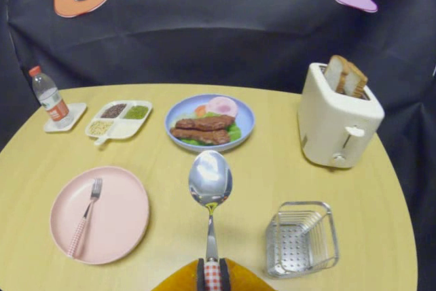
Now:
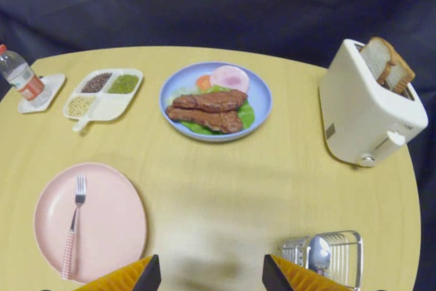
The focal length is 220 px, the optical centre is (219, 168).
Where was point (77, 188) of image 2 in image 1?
[93, 187]
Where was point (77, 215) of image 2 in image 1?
[91, 207]
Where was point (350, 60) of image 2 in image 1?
[312, 77]
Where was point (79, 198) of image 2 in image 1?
[94, 194]
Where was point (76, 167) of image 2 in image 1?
[94, 170]
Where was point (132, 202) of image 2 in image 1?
[138, 197]
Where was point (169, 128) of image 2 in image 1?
[172, 144]
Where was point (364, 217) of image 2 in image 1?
[347, 213]
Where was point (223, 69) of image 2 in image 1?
[216, 100]
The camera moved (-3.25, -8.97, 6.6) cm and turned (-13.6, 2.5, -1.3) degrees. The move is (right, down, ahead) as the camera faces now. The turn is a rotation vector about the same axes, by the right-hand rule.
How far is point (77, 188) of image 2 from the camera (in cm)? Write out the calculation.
Match in image 1: (93, 187)
Lens distortion: too large to triangulate
Estimated depth ≈ 30.7 cm
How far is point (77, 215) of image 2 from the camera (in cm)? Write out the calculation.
Match in image 1: (91, 207)
Lens distortion: too large to triangulate
Estimated depth ≈ 28.9 cm
